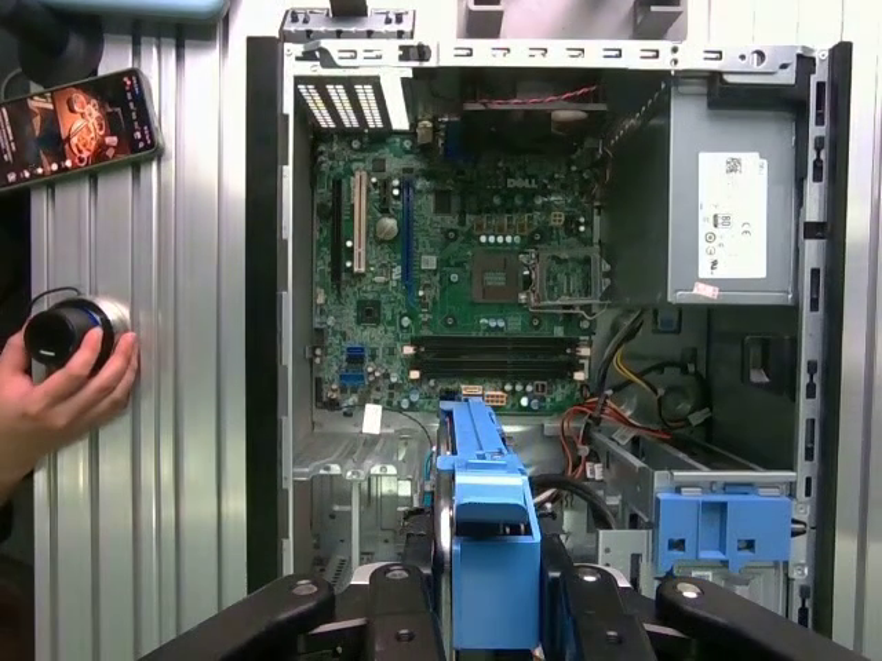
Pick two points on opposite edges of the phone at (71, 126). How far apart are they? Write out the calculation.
True size ~ 7.5 cm
Opposite edges: (62, 85), (82, 168)
Apparent size = sqrt((82 - 62)**2 + (168 - 85)**2) = 85 px
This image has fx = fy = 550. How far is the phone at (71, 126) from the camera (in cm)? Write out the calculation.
Depth = focal length * true size / apparent size = 550 * 7.5 / 85 = 48.5 cm
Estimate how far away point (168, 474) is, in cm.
49.9
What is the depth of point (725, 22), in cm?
48.8
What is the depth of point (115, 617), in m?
0.501
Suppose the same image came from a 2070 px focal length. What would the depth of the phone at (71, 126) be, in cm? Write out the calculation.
Depth = focal length * true size / apparent size = 2070 * 7.5 / 85 = 182.6 cm
